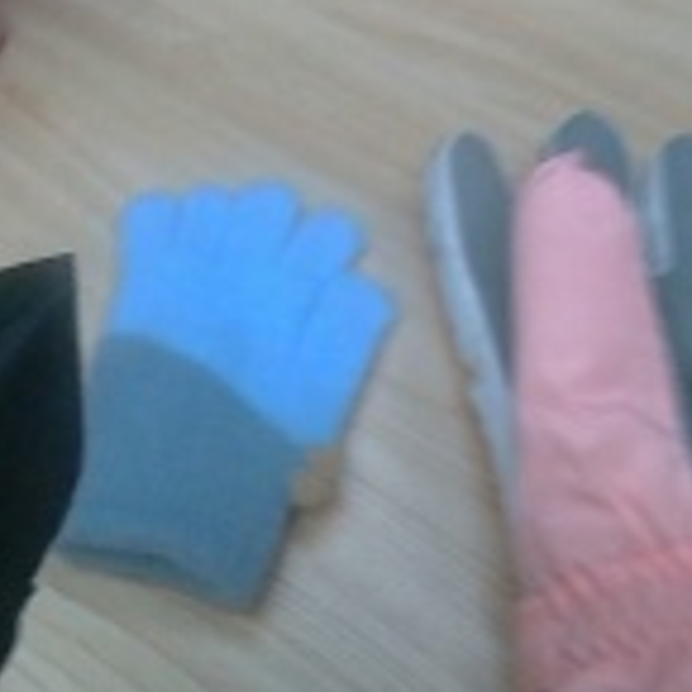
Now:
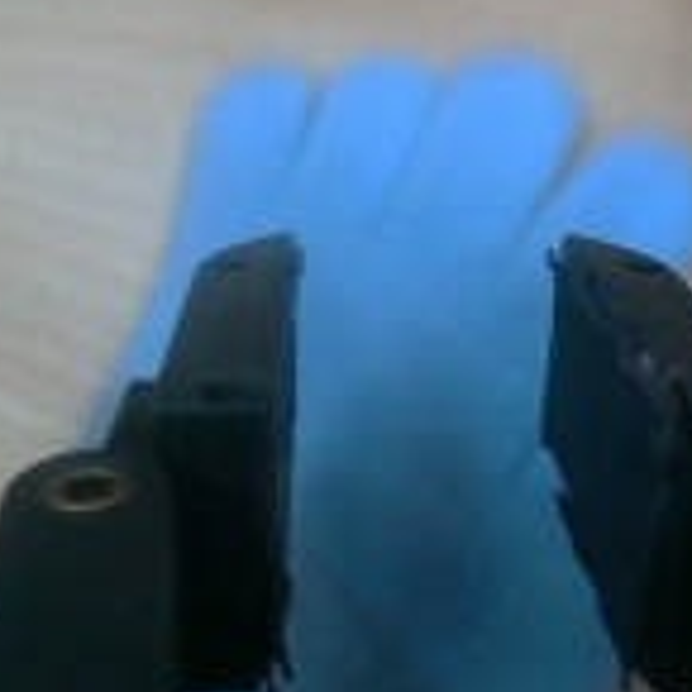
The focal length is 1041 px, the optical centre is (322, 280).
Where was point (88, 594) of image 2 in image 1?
on the gripper
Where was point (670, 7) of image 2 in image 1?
out of view
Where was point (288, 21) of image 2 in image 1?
[215, 626]
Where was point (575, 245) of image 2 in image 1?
on the gripper
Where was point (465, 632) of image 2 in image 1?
out of view
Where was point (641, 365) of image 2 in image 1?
on the gripper
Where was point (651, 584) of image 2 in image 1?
on the gripper
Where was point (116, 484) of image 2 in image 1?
on the gripper
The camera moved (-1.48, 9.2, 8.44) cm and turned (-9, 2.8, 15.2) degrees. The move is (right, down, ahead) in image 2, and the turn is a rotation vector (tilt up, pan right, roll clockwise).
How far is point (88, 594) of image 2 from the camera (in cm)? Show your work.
Same point in image 1: it moves with the camera, so can't triangulate
Depth ≈ 5.9 cm
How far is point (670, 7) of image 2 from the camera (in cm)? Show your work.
Same point in image 1: out of view, so can't triangulate
Depth ≈ 16.4 cm
